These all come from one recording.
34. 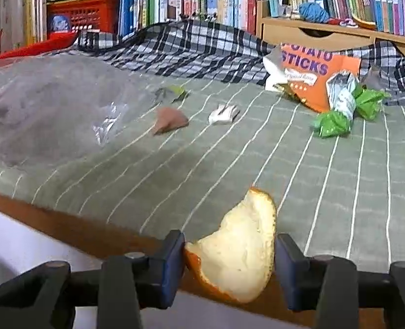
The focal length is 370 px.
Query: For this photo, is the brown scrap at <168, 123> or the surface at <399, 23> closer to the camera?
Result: The brown scrap at <168, 123>
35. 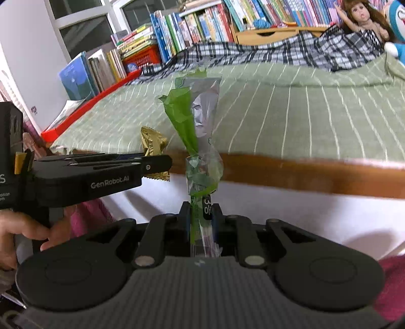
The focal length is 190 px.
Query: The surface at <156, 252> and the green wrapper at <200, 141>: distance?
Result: 8.4 cm
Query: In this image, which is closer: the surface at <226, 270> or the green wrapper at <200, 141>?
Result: The surface at <226, 270>
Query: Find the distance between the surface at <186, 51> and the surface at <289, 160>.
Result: 75.6 cm
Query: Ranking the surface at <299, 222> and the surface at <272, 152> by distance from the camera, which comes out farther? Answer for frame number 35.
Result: The surface at <299, 222>
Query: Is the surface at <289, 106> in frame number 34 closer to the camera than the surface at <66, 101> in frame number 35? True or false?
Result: True
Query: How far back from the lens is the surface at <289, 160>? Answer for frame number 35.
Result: 17.9 cm
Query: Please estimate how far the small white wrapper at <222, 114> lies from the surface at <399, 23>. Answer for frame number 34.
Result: 49.9 cm
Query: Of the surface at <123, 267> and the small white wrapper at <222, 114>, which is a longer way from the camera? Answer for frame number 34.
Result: The small white wrapper at <222, 114>
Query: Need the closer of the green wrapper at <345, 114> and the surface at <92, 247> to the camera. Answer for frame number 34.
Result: The surface at <92, 247>
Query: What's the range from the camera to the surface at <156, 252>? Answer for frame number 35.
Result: 6.0 cm
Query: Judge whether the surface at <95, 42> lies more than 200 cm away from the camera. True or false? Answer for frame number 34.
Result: False
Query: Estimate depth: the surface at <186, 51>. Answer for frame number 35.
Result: 73.5 cm
